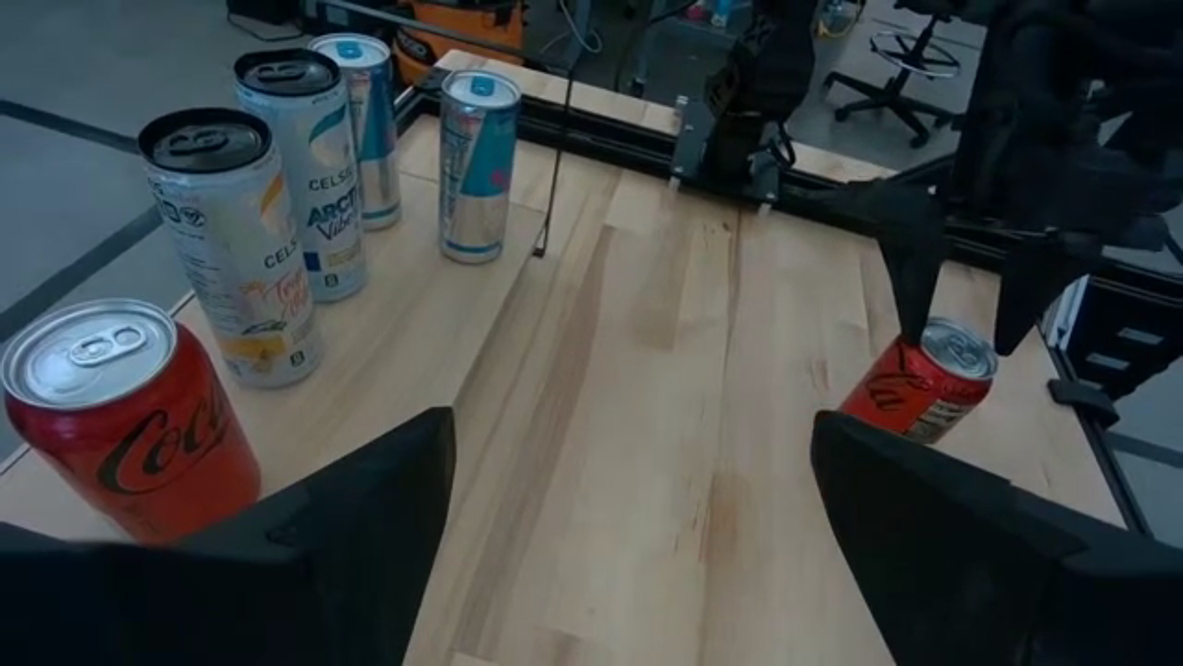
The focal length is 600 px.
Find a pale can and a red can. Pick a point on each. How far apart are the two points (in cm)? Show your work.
Pale can: at (483, 95), depth ≈ 39.0 cm
Red can: at (117, 404), depth ≈ 21.5 cm
Difference in the image plane ≈ 20.8 cm
Depth difference = 39.0 - 21.5 = 17.5 cm
Straight-line distance = sqrt(difference in the image plane^2 + depth difference^2) = sqrt(20.8^2 + 17.5^2) = 27.2 cm
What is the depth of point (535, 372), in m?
0.472
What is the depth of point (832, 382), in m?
0.524
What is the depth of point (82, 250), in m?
1.596
